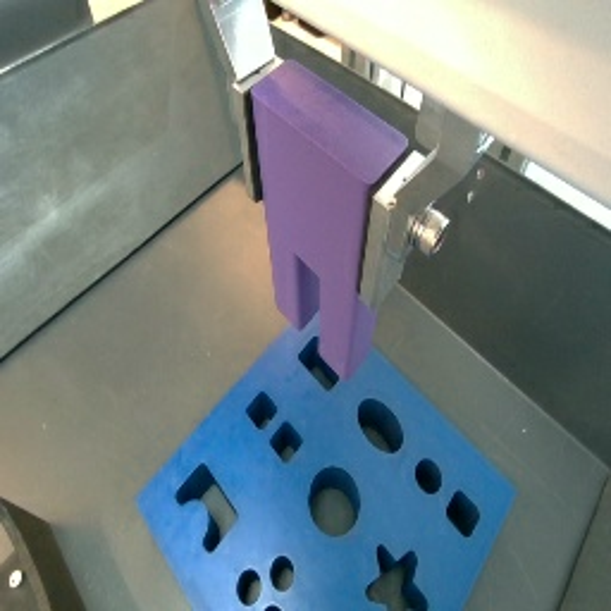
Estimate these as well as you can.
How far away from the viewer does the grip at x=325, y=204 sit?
12.4 cm
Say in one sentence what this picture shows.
A metal gripper holds a purple block with two prongs above a blue board with holes cut in it.
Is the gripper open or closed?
Closed around the purple block
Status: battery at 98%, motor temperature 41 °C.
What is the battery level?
98%
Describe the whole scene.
A two-fingered metal gripper is holding a purple piece with a slot at its lower end. Below it, a blue board with round, square and irregular holes lies on a grey-brown surface. Dark grey panels enclose the area, and part of a dark object shows at the lower left.
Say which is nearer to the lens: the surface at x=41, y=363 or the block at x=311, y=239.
the block at x=311, y=239
